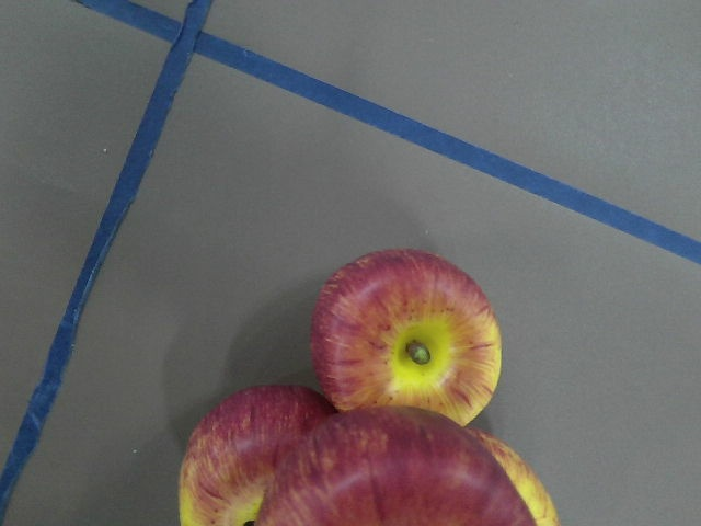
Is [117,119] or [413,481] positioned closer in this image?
[413,481]

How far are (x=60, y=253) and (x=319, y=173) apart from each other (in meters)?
0.119

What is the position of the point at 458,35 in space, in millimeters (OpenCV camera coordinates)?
(50, -106, 235)

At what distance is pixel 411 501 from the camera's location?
12.2 centimetres

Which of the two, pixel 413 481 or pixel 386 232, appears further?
pixel 386 232

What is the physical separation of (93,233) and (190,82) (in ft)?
0.261

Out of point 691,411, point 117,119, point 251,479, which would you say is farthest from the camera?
point 691,411

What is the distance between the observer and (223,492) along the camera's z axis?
17.4 cm

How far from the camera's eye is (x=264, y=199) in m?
0.230

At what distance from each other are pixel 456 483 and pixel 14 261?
0.206 meters

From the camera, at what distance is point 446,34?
23.4cm

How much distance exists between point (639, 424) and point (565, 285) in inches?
3.06

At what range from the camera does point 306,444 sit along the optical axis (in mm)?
140

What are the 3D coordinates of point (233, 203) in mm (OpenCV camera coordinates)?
(-52, -28, 229)

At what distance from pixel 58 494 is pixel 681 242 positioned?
31.3cm

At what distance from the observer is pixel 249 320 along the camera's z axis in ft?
0.755

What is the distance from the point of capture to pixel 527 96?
9.36 inches

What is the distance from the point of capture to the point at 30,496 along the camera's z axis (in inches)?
8.84

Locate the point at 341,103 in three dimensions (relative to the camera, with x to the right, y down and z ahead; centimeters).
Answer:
(-0.4, -7.3, 23.1)

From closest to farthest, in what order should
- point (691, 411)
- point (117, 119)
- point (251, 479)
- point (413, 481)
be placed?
1. point (413, 481)
2. point (251, 479)
3. point (117, 119)
4. point (691, 411)

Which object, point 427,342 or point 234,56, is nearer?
point 427,342

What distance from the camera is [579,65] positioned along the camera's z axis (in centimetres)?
23.9

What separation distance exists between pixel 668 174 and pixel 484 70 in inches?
4.03
